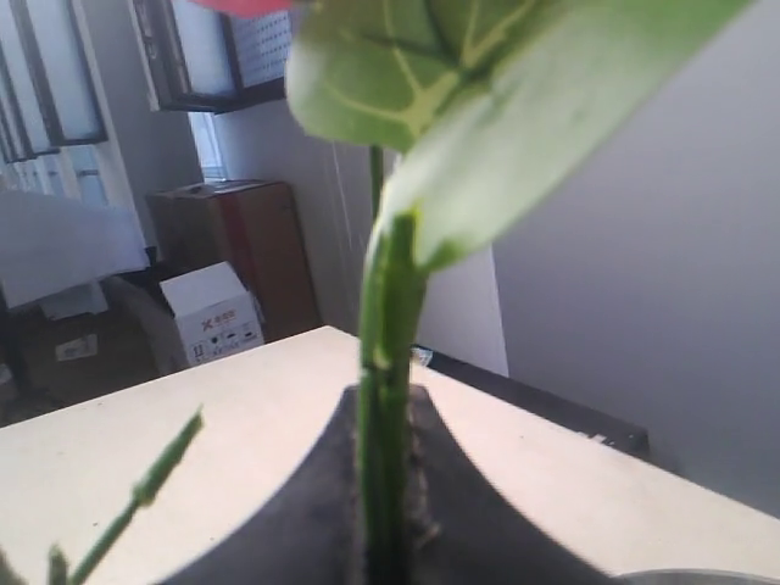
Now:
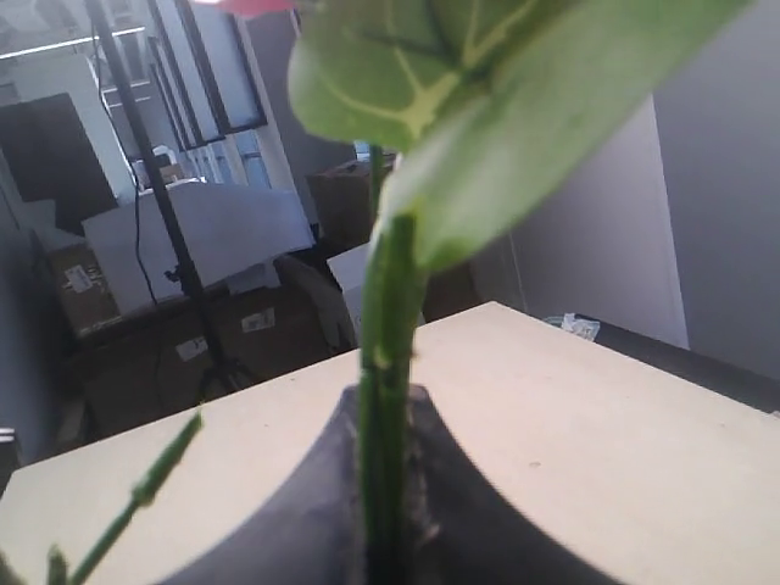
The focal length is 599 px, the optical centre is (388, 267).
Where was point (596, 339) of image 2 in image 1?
[429, 365]
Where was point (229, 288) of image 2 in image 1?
[44, 311]
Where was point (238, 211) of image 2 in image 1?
[61, 225]
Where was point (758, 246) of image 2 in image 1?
[564, 282]
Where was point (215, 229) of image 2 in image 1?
[31, 244]
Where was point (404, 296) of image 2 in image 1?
moved
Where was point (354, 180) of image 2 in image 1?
[197, 202]
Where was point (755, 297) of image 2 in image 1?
[561, 328]
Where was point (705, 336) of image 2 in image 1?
[521, 365]
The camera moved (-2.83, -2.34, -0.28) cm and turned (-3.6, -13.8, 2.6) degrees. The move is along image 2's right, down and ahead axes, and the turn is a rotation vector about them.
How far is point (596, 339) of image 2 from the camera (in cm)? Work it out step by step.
In image 1: (429, 365)
Lens distortion: small
Corrected for the turn = (429, 365) rotated by (3.6, 13.8, -2.6) degrees = (582, 325)
Shift in x = 582 - 596 = -14 px
Pixels from centre = 582 - 388 = 194 px
Depth = (focal length * move right - pixels from centre * move ahead) / shift = (599 * (-2.83) - 194 * (-0.28)) / (-14) = (-1695.17 - (-54.32)) / (-14) = -1640.85 / (-14) = 117.2 cm
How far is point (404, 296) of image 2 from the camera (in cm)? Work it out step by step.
In image 1: it moved, so can't triangulate
Estimated depth ≈ 8.4 cm
